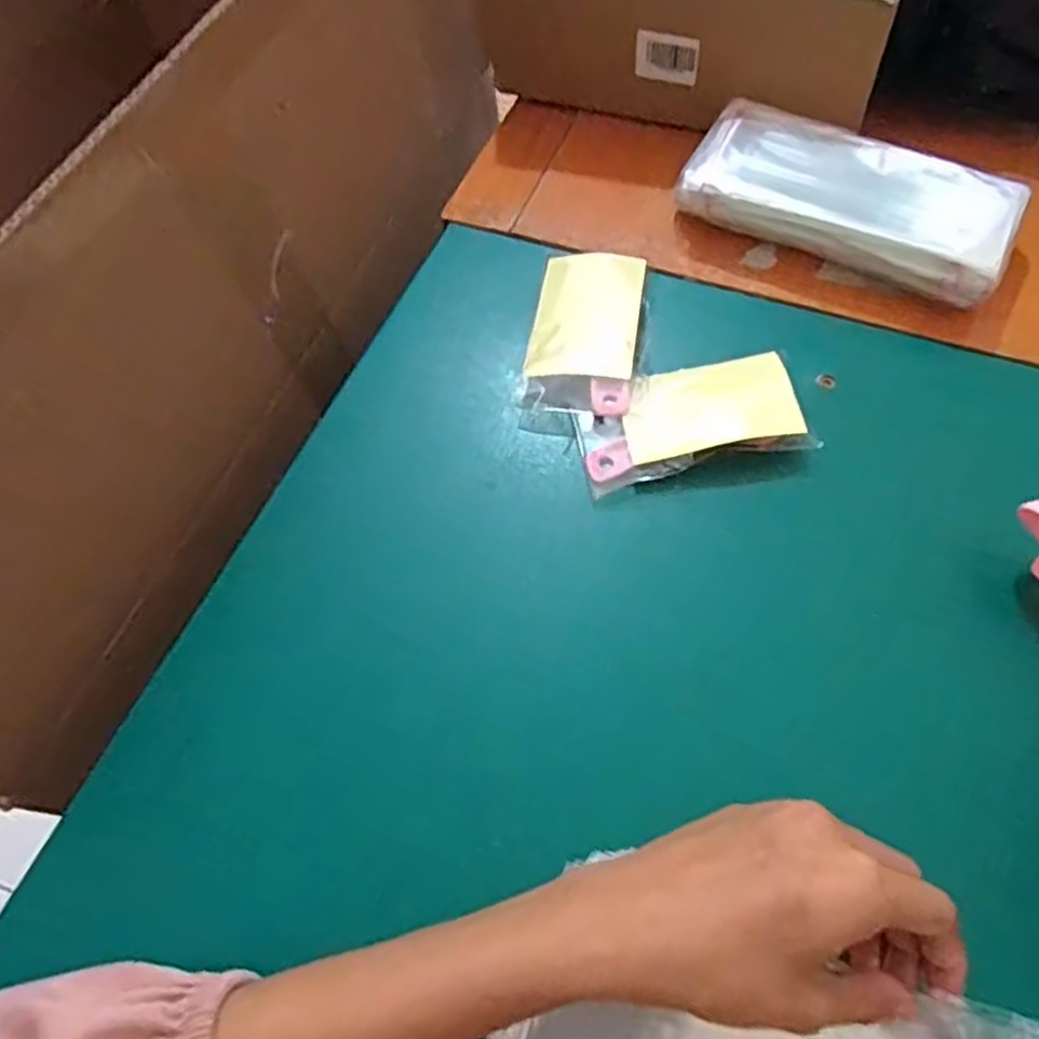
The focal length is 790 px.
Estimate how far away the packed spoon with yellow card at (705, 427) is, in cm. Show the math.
Endpoints: (578, 447), (795, 393)
Real span ≈ 12.0 cm
Span in the image = √((795 − 578)² + (447 − 393)²) = 224 px
Distance from the camera = focal length × real span ÷ span in the image = 790 × 12.0 ÷ 224 = 42.3 cm
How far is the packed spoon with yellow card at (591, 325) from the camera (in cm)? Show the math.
Endpoints: (596, 253), (572, 413)
Real span ≈ 9.2 cm
Span in the image = √((596 − 572)² + (413 − 253)²) = 162 px
Distance from the camera = focal length × real span ÷ span in the image = 790 × 9.2 ÷ 162 = 44.9 cm
